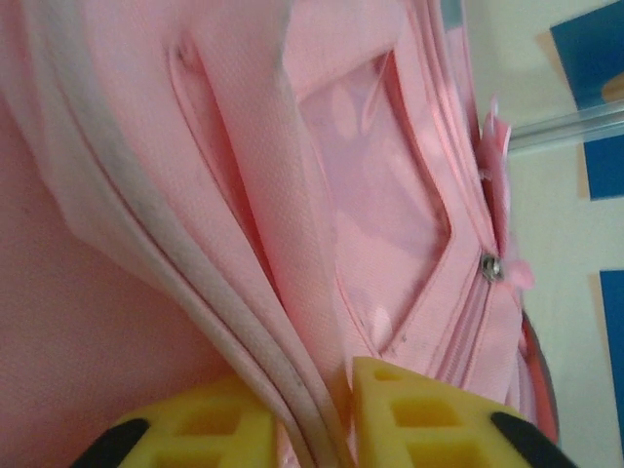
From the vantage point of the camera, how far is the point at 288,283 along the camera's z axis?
0.076 m

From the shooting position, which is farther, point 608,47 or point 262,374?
point 608,47

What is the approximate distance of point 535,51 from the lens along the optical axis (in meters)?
0.448

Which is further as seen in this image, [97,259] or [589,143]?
[589,143]

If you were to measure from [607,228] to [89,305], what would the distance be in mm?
702

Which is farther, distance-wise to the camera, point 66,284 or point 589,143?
point 589,143

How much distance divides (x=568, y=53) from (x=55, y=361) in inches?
22.63

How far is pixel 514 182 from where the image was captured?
66.2cm

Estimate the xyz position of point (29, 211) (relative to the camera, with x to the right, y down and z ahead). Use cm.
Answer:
(-5.3, -0.4, 7.1)

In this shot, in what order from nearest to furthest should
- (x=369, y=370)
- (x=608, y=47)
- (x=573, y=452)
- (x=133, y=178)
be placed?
(x=133, y=178), (x=369, y=370), (x=608, y=47), (x=573, y=452)

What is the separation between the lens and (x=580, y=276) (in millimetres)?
592

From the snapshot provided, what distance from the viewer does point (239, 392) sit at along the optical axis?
0.071 metres

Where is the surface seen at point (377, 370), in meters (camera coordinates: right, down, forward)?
(0.013, 0.028, 0.079)

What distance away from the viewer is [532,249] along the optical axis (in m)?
0.636

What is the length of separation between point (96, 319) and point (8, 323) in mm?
15

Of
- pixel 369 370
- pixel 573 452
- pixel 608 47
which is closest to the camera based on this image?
pixel 369 370

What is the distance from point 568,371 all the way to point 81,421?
27.73 inches

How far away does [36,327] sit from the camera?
7.4 centimetres

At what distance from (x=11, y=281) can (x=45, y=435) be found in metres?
0.030

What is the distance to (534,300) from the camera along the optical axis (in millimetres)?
629

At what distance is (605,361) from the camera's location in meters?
0.564

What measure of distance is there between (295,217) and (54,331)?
53mm

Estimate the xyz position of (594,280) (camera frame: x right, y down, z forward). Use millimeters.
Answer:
(432, 72, 581)
